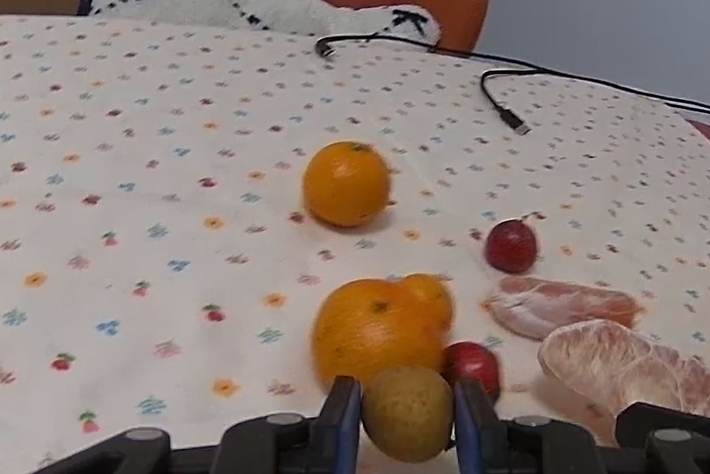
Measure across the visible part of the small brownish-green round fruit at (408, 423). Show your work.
Real span ≈ 2.4 cm
Endpoints: (408, 365), (408, 463)
Apparent span = 463 - 365 = 98 px
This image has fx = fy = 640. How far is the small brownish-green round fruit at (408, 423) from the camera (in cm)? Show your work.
Distance = focal length × real span / apparent span = 640 × 2.4 / 98 = 15.7 cm
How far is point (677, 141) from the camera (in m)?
0.578
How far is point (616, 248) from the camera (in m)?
0.352
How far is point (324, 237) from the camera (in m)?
0.274
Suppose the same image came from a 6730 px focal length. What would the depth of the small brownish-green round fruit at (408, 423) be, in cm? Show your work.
Distance = focal length × real span / apparent span = 6730 × 2.4 / 98 = 164.8 cm
